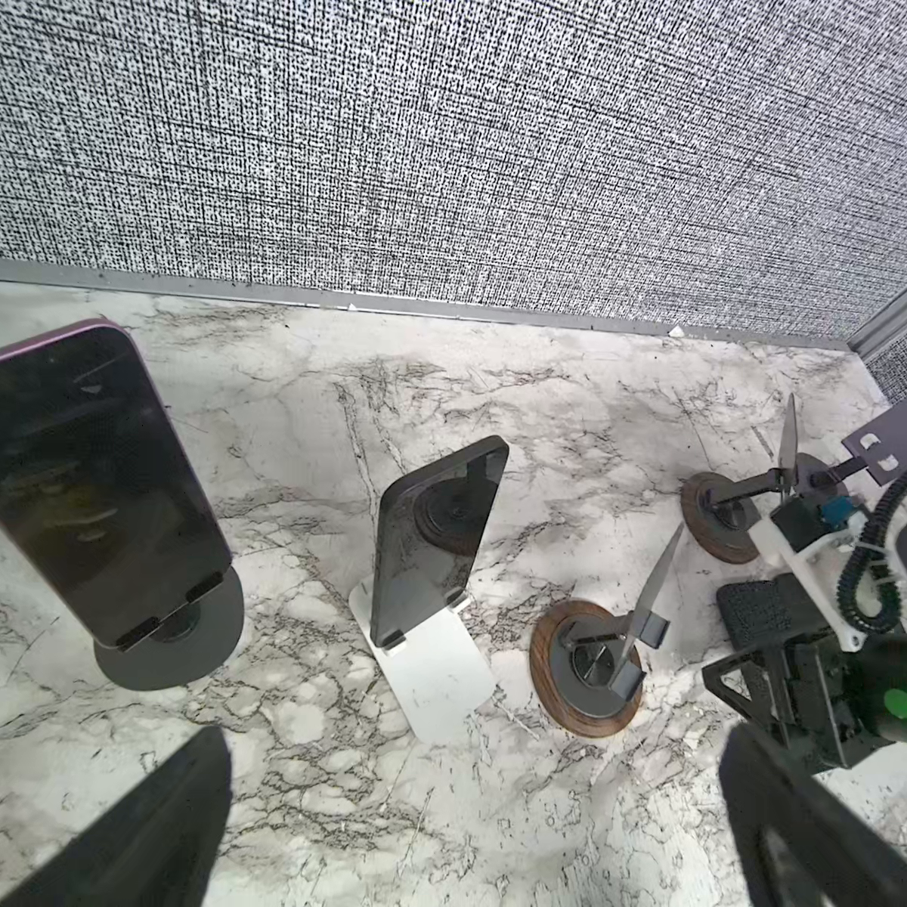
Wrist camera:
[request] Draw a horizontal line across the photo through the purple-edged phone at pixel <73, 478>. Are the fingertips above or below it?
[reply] below
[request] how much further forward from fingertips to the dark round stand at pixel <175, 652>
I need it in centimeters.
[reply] 17.2 centimeters
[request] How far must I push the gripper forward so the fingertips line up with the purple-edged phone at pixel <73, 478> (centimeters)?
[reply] 12.7 centimeters
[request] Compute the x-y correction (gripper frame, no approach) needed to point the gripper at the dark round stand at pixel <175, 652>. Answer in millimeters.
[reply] left 182 millimeters / down 150 millimeters
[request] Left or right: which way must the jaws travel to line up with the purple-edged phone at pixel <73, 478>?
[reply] left
